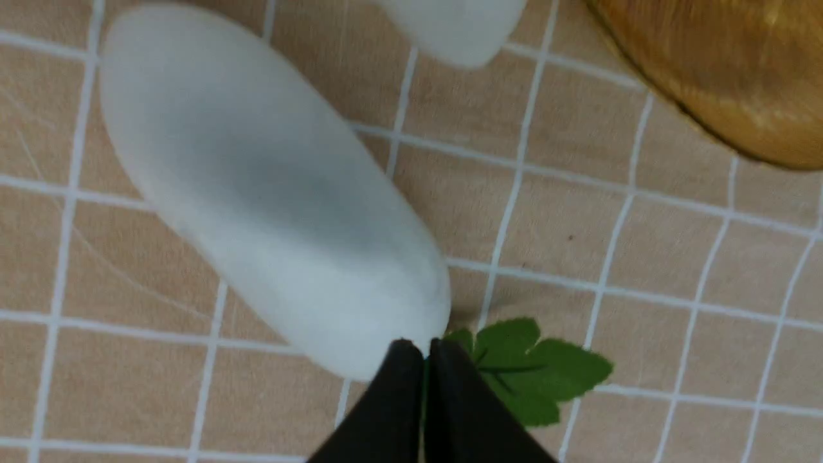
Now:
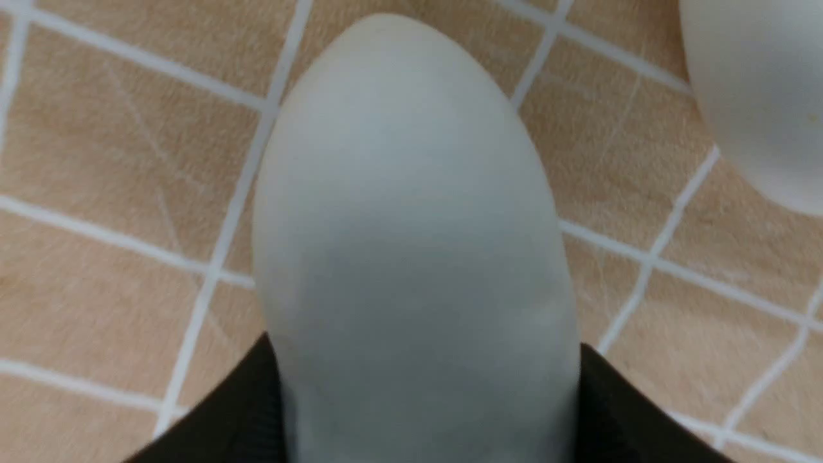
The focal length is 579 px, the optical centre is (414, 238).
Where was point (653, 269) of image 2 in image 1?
[400, 142]
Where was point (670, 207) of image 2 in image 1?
[398, 93]
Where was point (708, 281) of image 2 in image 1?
[441, 145]
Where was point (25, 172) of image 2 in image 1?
out of view
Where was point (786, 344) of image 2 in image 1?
[512, 185]
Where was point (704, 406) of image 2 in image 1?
[467, 241]
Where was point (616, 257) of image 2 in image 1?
[369, 135]
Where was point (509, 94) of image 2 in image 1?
[259, 24]
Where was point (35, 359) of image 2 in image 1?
out of view
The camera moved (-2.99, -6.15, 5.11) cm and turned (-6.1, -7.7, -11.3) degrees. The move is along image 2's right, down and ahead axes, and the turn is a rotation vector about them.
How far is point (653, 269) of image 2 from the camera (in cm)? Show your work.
Match in image 1: (400, 142)
Lens distortion: small
Without the rotation = (400, 142) rotated by (6.1, 7.7, 11.3) degrees = (504, 83)
Parallax in y = 83 - 269 = -186 px
Pixels from centre = 83 - 238 = -155 px
Depth = (focal length × move down - pixels from centre × move ahead) / parallax = (579 × (-6.15) - (-155) × 5.11) / (-186) = (-3560.85 - (-792.05)) / (-186) = -2768.8 / (-186) = 14.9 cm
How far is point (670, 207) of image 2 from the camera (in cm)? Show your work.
Match in image 1: (398, 93)
Lens distortion: small
Without the rotation = (398, 93) rotated by (6.1, 7.7, 11.3) degrees = (513, 32)
Parallax in y = 32 - 207 = -175 px
Pixels from centre = 32 - 238 = -206 px
Depth = (focal length × move down - pixels from centre × move ahead) / parallax = (579 × (-6.15) - (-206) × 5.11) / (-175) = (-3560.85 - (-1052.66)) / (-175) = -2508.19 / (-175) = 14.3 cm
